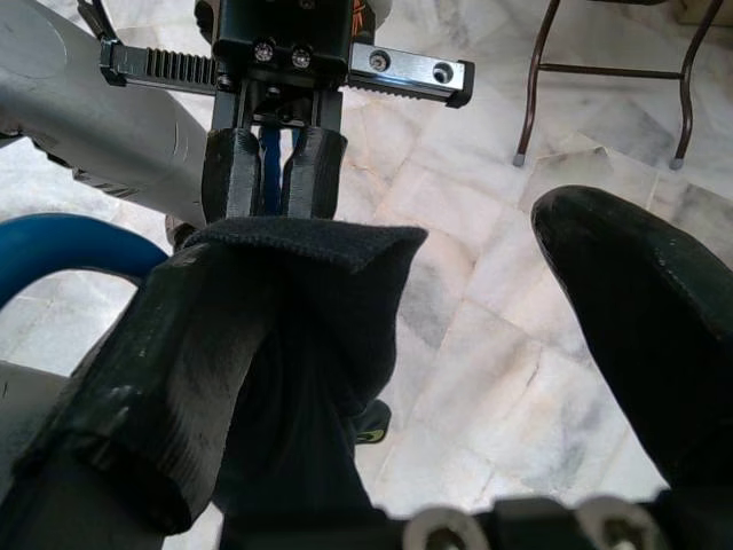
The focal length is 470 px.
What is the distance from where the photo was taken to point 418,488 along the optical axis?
2.536 ft

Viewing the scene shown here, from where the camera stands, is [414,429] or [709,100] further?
[709,100]

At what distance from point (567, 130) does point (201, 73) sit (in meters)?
1.053

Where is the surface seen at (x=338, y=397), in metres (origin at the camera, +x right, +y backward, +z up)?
(-0.008, -0.124, -0.035)

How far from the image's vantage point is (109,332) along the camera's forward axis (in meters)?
0.069

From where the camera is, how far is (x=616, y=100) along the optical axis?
3.533 feet

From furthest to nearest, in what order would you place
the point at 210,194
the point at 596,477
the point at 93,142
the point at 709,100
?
the point at 709,100
the point at 596,477
the point at 93,142
the point at 210,194

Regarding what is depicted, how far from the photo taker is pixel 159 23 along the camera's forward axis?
104.1 centimetres

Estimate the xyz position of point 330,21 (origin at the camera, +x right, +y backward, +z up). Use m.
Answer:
(-0.011, -0.138, 0.074)

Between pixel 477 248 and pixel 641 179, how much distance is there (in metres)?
0.416

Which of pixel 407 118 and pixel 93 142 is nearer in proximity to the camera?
pixel 93 142

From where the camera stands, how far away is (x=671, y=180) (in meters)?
1.005

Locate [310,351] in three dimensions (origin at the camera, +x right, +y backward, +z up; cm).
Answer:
(-1.3, -10.4, -1.9)

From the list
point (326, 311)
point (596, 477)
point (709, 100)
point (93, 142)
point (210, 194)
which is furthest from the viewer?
point (709, 100)

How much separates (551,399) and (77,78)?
0.848 m

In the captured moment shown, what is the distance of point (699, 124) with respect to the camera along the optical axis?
1.068 metres

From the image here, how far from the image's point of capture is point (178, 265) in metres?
0.070

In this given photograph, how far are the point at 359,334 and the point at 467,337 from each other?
2.570 feet

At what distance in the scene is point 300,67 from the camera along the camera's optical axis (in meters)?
0.141

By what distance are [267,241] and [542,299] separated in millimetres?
905

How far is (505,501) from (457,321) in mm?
841

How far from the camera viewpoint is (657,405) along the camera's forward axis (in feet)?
0.224
